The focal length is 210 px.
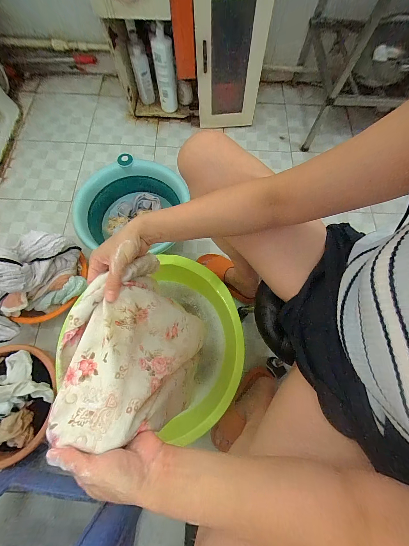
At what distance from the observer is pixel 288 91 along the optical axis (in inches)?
40.73

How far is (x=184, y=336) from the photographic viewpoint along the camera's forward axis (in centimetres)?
44.4

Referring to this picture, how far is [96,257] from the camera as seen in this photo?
334mm

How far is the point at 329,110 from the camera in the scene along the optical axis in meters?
0.789

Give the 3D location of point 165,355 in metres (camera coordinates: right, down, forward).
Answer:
(-0.065, 0.137, 0.357)

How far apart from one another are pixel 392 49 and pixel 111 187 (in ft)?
3.724

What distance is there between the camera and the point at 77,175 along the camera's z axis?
2.840 ft

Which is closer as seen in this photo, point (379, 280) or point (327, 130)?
point (379, 280)

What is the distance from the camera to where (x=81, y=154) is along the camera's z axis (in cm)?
88.4

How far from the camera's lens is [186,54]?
0.712 metres

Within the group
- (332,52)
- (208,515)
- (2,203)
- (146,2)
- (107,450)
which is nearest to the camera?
(208,515)

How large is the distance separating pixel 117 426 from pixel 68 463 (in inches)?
2.15

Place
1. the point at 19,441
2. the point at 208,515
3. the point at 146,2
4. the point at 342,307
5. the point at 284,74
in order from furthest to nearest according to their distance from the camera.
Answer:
the point at 284,74, the point at 146,2, the point at 19,441, the point at 342,307, the point at 208,515

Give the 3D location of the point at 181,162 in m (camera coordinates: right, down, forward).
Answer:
(-0.040, -0.193, 0.376)

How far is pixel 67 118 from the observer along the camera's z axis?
36.46 inches

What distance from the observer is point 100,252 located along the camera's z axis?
0.334 m

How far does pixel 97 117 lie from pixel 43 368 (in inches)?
40.53

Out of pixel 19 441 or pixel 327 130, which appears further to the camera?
pixel 327 130

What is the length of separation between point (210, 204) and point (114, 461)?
338 mm

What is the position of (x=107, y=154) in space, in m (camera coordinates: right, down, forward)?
(-0.403, -0.494, 0.892)

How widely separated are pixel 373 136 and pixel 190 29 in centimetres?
74.8

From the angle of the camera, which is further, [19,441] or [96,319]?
[19,441]

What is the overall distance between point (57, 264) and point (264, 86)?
1.230 m
